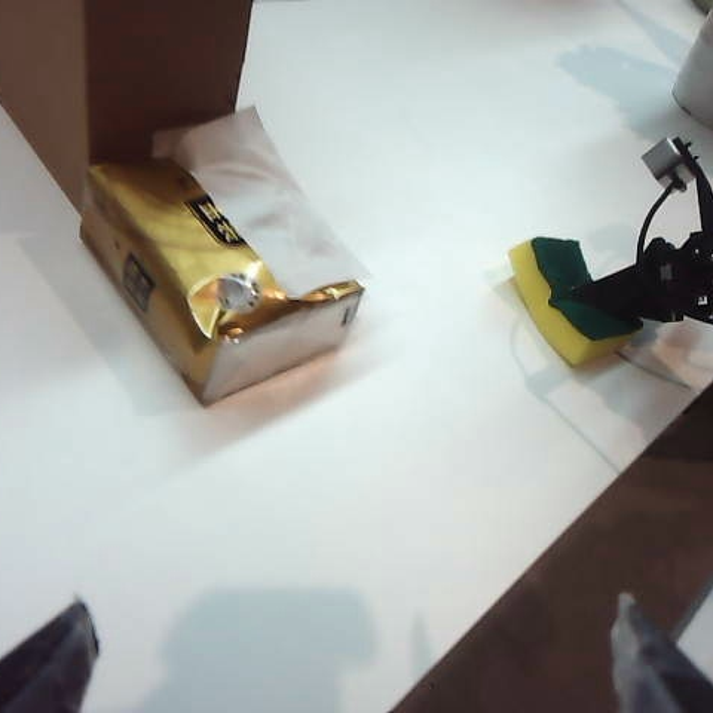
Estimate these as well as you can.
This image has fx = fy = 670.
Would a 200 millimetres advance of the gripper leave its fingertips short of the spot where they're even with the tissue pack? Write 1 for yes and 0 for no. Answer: 1
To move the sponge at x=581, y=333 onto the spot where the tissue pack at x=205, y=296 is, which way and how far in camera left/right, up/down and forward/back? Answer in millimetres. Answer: 225 millimetres left / 13 millimetres up / 143 millimetres back
